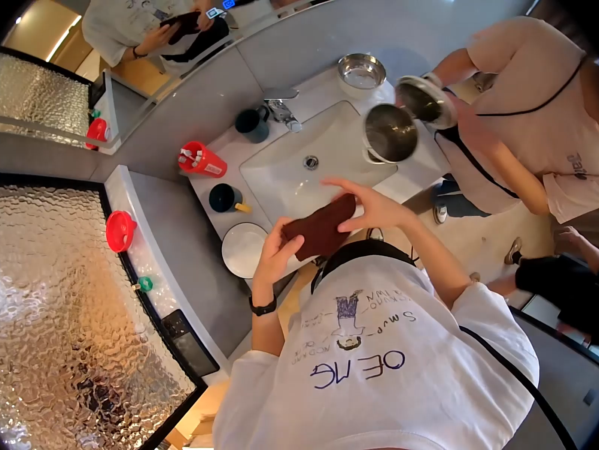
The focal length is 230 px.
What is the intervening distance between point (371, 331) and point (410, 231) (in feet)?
0.626

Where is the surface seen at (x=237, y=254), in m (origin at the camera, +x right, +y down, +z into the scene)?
(-0.196, 0.093, 0.710)

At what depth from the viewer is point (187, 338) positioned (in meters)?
0.418

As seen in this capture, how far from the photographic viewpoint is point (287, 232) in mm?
366

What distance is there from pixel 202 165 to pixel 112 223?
29.3 cm

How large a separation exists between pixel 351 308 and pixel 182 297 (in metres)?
0.370

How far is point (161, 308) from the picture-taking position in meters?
0.441

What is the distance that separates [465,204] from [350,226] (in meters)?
0.636

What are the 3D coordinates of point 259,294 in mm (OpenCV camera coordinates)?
(-73, 126, 399)

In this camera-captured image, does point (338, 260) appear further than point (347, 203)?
Yes

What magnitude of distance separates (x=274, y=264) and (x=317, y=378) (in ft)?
0.642

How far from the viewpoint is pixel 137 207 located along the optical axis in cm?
46.8

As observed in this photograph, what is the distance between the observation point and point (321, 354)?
272 mm

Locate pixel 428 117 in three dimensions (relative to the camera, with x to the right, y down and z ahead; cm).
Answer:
(25.9, -21.9, 37.6)

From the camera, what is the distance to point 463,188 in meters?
0.640

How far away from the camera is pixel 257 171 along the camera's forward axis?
0.763 m

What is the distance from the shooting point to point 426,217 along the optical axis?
1443 mm

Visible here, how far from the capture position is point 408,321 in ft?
0.882

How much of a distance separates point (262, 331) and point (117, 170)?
547 mm
